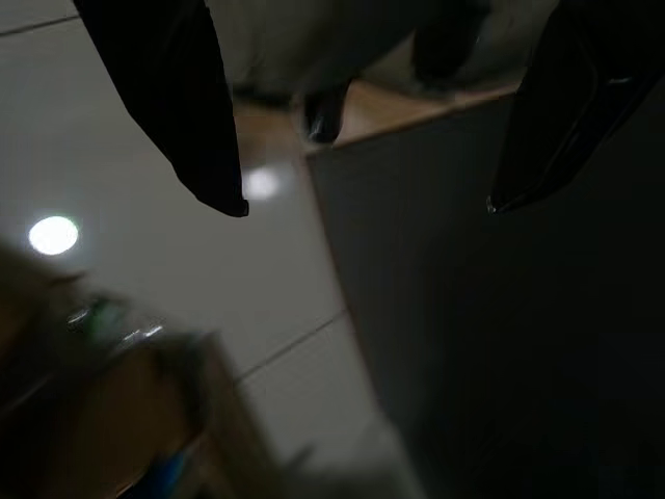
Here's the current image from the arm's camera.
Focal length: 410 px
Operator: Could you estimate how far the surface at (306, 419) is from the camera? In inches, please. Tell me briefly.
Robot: About 31.6 in from the camera.
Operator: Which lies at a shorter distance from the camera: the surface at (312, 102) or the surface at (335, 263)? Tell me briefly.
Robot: It looks like the surface at (312, 102) is nearer.
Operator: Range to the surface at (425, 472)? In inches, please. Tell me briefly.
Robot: Depth: 31.3 in.
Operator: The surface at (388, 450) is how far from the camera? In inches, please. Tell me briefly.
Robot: Estimated at 35.1 in.
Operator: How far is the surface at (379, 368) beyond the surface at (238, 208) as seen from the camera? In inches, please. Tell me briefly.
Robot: Depth difference is 28.7 in.
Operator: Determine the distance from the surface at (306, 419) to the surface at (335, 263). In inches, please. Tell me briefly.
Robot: About 12.2 in apart.
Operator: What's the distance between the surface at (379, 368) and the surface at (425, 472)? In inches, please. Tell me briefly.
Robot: Looks like 8.4 in.
